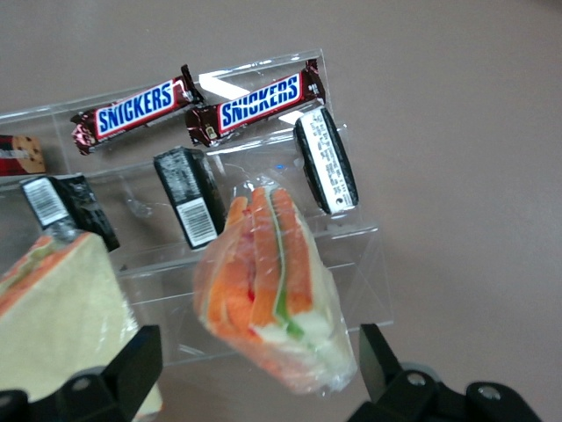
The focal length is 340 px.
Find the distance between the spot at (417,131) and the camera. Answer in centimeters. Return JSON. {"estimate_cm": 37.5}
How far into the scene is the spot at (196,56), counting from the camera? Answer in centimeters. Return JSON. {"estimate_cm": 36.7}
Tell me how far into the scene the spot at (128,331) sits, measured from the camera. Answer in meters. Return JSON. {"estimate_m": 0.235}
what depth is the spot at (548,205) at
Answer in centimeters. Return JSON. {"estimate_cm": 38.3}
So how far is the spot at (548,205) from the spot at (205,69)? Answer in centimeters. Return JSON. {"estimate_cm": 41.6}
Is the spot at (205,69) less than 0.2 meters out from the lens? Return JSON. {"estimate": false}
